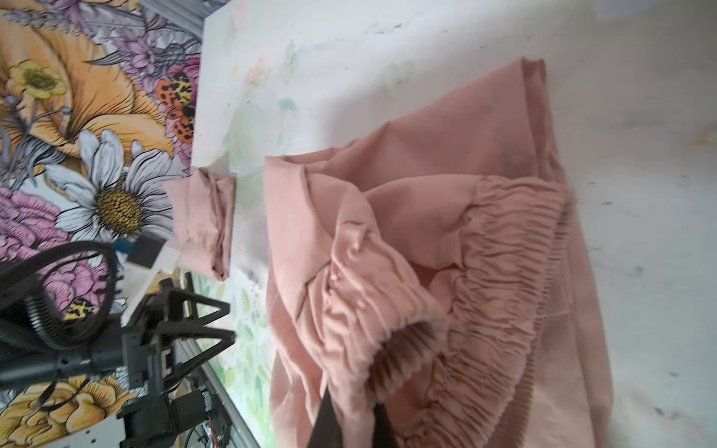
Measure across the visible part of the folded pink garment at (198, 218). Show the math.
Physical size: about 19.6 cm
Opposite edges: (197, 272), (199, 168)
Apparent size = sqrt((199 - 197)^2 + (272 - 168)^2) = 104 px
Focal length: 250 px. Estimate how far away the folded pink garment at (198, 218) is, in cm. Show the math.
Depth = focal length * physical size / apparent size = 250 * 19.6 / 104 = 47.1 cm
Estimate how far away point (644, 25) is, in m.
0.14
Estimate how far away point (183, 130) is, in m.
0.65
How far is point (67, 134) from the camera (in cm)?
51.2
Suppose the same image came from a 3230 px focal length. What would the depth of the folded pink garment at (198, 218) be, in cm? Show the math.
Depth = focal length * physical size / apparent size = 3230 * 19.6 / 104 = 608.7 cm
